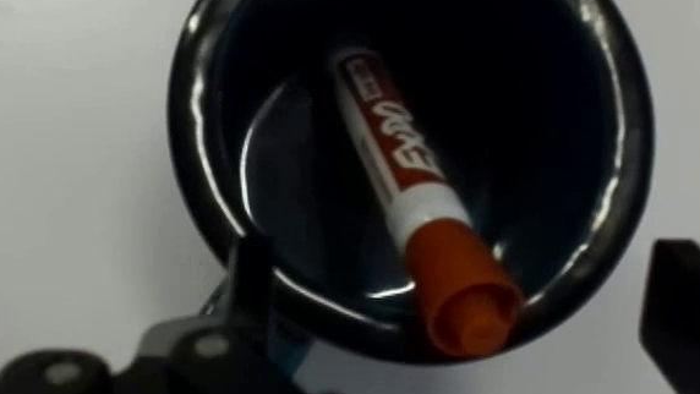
> Range to pixel column 36, row 372? [millimetres] Number only.
110
> Tell me how far into the scene pixel column 193, row 83 sits, measured from the camera. [millimetres] Number only.
185
> What's the length of the vector from pixel column 89, row 197 to pixel column 36, row 372? [millimetres] Number only.
163
> From this vantage point, how far off is pixel column 382, row 102? [millimetres] Number only.
228
> How far is pixel column 89, row 197 from where the picture was taken? [millimetres] Number only.
267
> How far back from the lens is pixel column 110, row 142? [millimetres] Number only.
270
> I want to know how far pixel column 415, row 159 is from the camera. [millimetres] Number only.
207
